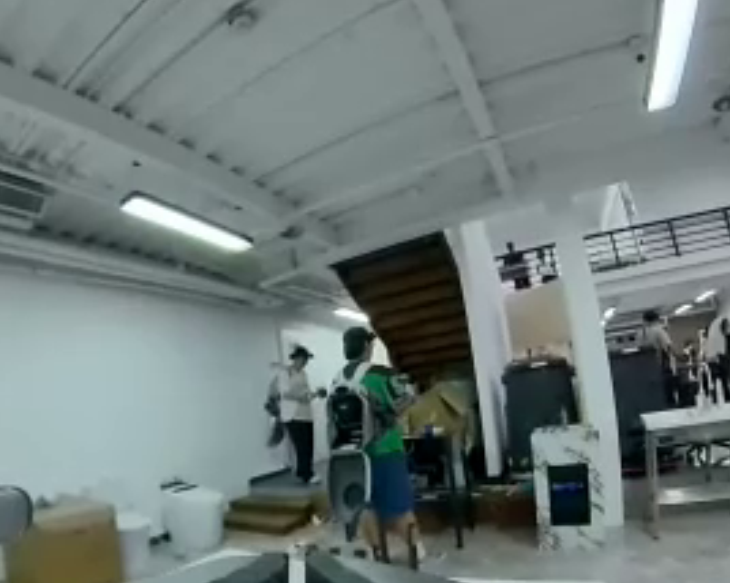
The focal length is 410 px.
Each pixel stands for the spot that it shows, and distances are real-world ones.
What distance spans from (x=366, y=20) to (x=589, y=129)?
2.06 metres

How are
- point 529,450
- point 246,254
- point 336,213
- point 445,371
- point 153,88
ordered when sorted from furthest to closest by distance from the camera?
1. point 445,371
2. point 246,254
3. point 336,213
4. point 529,450
5. point 153,88

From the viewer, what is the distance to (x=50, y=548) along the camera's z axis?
1.65 m

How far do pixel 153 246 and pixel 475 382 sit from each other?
362.6 centimetres

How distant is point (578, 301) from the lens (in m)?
3.13

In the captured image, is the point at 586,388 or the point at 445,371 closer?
the point at 586,388

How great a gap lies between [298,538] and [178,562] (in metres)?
1.08

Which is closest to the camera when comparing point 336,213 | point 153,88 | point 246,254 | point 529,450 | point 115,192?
point 153,88

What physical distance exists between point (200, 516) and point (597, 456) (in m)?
3.18

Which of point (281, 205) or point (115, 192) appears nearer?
point (115, 192)

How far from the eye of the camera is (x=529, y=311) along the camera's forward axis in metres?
4.93

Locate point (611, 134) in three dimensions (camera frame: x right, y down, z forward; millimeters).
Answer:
(1980, -1271, 3107)

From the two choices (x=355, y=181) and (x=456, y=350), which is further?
(x=456, y=350)

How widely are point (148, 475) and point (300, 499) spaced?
1.59 meters

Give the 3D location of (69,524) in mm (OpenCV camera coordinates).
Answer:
(-1750, 1382, 1808)

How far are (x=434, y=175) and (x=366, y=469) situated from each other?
2401mm

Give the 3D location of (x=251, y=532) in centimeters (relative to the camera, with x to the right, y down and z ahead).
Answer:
(-103.4, 231.9, 341.2)

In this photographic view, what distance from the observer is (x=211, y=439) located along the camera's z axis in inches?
160.57

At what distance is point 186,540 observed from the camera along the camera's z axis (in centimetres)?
297.8

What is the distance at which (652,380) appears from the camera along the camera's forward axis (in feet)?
9.92

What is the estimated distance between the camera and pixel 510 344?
5175 mm

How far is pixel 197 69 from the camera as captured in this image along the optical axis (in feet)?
6.26

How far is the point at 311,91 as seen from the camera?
90.07 inches
